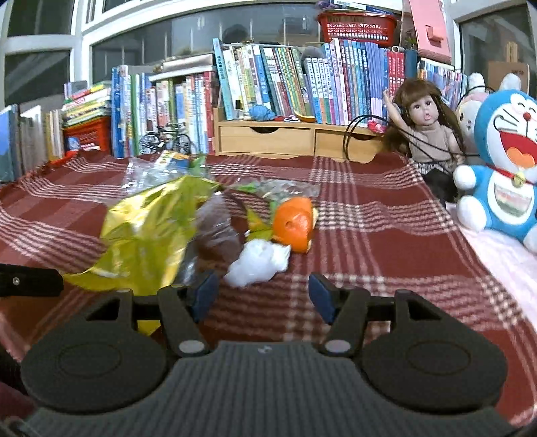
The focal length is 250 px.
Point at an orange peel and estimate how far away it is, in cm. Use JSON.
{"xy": [294, 225], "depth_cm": 23.9}
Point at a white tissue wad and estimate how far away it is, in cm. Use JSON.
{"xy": [258, 264], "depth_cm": 19.8}
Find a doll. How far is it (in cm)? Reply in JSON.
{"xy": [426, 128], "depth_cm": 42.5}
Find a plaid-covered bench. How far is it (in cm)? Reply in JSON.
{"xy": [386, 235], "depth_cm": 27.3}
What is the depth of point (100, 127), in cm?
63.1
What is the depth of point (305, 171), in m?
0.49
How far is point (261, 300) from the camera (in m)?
0.19
